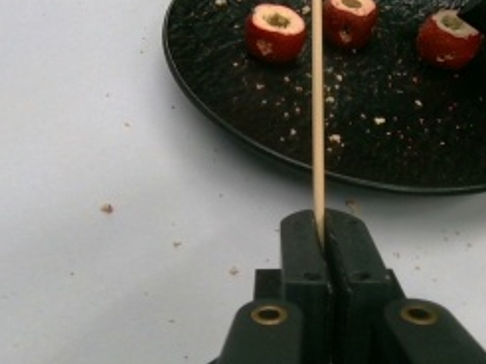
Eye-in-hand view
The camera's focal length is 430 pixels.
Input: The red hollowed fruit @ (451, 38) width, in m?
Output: 0.030 metres
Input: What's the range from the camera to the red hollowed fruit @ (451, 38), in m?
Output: 0.212 metres
